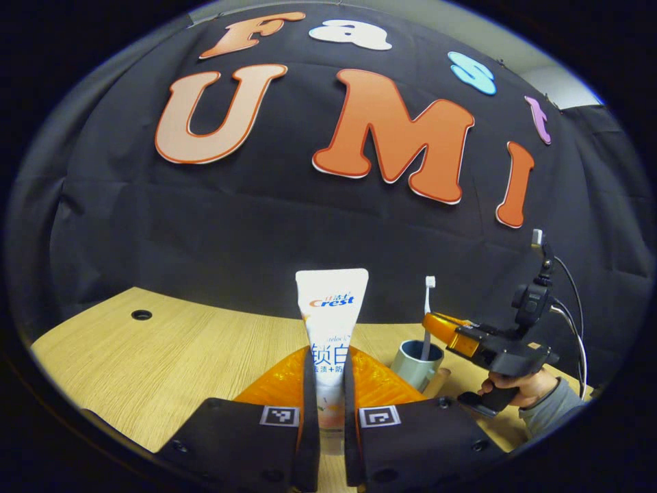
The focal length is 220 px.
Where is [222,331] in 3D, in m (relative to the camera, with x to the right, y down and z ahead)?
(-0.249, 0.224, 0.436)

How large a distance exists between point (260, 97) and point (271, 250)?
0.403 meters

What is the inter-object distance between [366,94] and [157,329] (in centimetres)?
77.5

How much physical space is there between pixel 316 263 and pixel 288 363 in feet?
1.354

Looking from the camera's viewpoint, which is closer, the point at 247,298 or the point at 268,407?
the point at 268,407

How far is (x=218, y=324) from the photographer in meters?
0.461

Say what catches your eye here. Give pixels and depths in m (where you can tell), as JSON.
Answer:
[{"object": "table", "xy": [164, 363], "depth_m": 0.269}, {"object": "single cup", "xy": [417, 363]}]

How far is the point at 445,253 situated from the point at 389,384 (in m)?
0.562

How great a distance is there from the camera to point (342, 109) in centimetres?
38.6

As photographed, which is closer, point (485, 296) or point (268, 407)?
point (268, 407)

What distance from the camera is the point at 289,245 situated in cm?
49.2

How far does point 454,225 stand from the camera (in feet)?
1.726

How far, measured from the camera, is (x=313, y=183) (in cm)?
44.6

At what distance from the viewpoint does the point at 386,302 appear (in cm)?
58.3

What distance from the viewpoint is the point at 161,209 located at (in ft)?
1.367

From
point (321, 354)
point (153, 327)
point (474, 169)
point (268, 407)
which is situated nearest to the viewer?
point (268, 407)

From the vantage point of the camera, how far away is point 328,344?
114 mm

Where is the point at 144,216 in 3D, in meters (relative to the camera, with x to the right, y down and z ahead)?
(-0.476, -0.091, 0.414)
